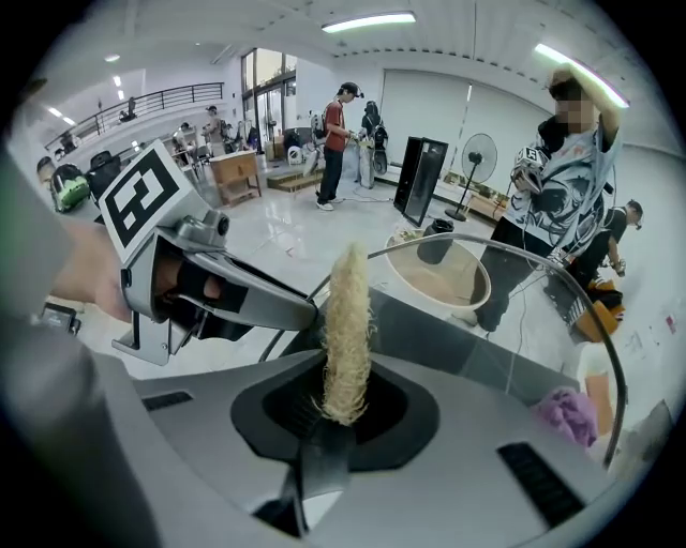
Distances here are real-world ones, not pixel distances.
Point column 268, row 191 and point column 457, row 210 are 12 ft apart.
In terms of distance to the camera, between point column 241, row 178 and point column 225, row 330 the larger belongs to point column 241, row 178.
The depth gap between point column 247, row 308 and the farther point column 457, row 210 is 8 ft.
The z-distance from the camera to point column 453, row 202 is 10 ft.
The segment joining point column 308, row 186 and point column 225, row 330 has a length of 11 ft.
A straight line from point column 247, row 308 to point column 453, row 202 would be 13 ft long.
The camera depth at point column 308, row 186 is 10 ft.
